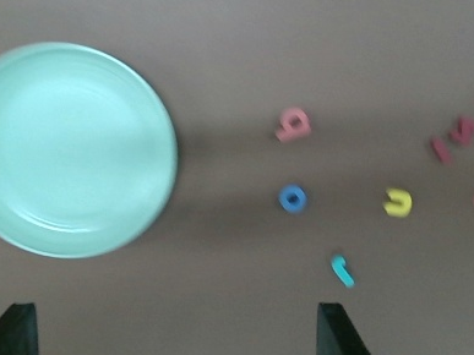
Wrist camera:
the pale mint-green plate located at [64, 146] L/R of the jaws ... left
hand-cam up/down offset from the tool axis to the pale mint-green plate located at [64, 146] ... 1.0 inches up
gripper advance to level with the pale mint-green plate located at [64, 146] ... 11.2 inches
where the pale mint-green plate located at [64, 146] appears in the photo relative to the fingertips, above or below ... above
